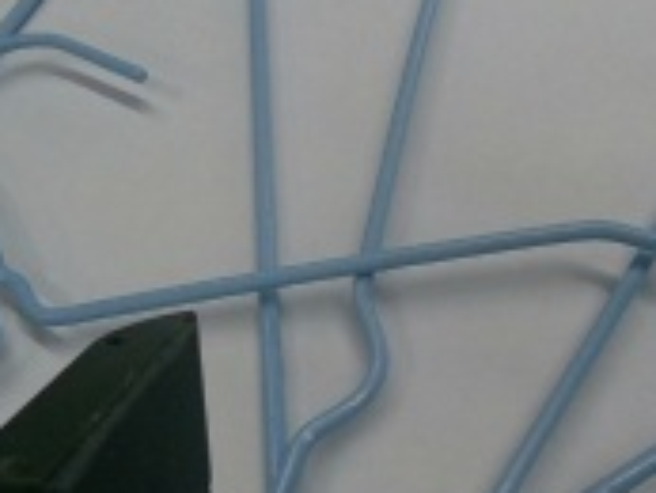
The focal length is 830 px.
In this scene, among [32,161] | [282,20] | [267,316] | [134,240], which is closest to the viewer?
[267,316]

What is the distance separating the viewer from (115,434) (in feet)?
0.24

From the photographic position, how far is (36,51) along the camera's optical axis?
266mm

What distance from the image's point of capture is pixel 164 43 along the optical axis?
259 millimetres

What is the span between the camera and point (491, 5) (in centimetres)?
24.8

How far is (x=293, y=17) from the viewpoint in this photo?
10.17 inches

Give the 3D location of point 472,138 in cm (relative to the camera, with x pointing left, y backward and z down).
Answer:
(-3.9, -21.8, -2.8)

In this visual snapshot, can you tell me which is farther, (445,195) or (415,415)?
(445,195)

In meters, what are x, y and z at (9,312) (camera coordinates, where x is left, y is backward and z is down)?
(0.075, -0.208, 0.017)

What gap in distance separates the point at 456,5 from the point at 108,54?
0.340 ft

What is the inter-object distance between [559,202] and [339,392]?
0.07 meters

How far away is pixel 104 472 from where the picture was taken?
0.234ft

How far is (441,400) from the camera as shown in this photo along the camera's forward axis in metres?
0.17

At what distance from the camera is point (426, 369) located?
0.18m

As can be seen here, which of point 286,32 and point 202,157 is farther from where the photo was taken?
point 286,32

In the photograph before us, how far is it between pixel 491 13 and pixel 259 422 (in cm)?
14.2

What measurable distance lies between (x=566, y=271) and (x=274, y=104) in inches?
3.77

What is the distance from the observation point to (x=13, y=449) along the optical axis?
0.231ft

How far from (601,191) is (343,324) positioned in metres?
0.07

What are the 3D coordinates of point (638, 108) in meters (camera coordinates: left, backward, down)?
(-0.083, -0.216, -0.037)

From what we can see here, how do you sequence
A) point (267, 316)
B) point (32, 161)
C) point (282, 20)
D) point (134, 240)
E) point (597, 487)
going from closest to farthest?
1. point (597, 487)
2. point (267, 316)
3. point (134, 240)
4. point (32, 161)
5. point (282, 20)

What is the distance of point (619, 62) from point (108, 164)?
0.468ft

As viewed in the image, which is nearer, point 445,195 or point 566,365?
point 566,365
